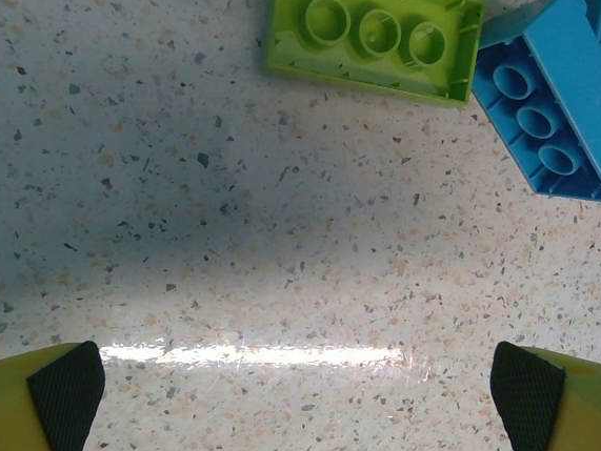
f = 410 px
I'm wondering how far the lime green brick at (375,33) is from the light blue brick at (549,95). Roughly 5.6 cm.
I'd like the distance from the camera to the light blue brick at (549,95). That's 12.3 cm.
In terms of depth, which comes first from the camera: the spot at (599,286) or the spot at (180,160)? The spot at (180,160), it seems.
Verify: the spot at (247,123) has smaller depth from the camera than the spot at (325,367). Yes.
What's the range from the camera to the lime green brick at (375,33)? It's 11.9 cm away.
